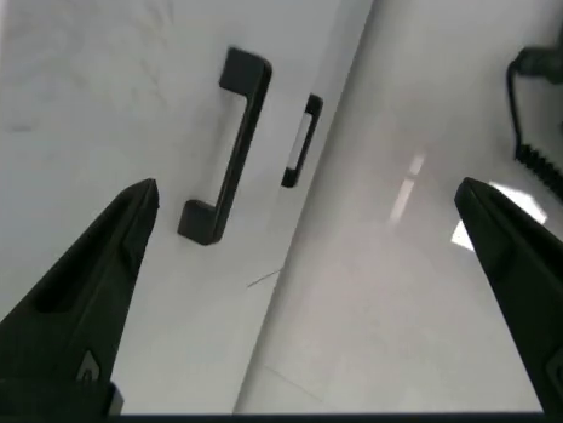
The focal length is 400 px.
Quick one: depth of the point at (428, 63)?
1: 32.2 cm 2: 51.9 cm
2: 51.9 cm
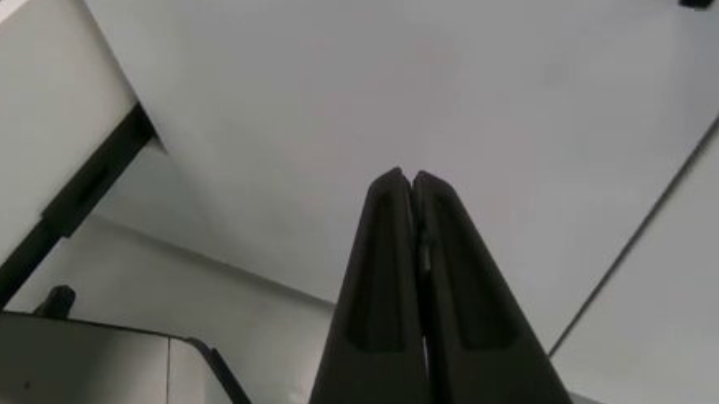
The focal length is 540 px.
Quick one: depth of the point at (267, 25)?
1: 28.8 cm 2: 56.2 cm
1: 28.8 cm
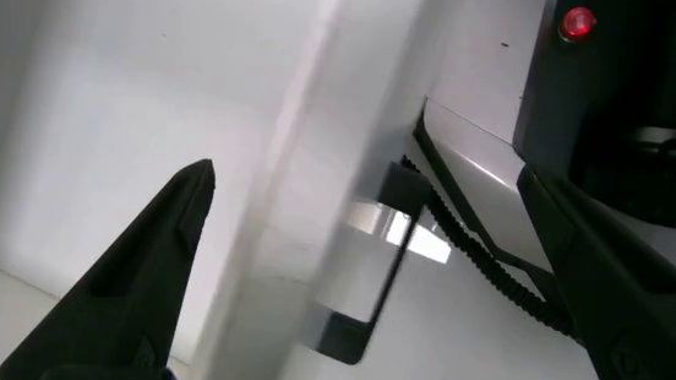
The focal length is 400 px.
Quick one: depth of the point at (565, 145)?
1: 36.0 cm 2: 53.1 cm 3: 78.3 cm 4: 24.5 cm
1: 36.0 cm
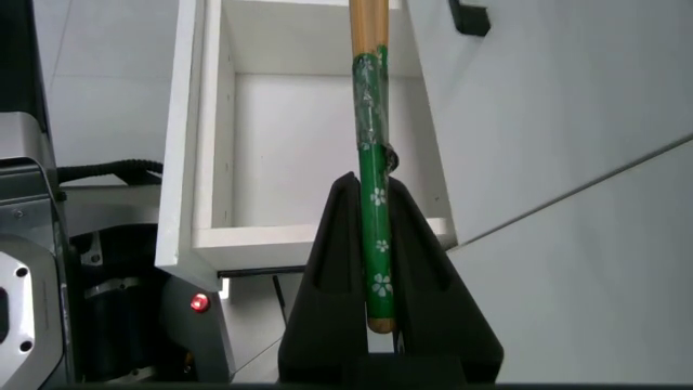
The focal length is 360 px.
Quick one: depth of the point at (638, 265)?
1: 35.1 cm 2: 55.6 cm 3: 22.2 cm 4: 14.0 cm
4: 14.0 cm
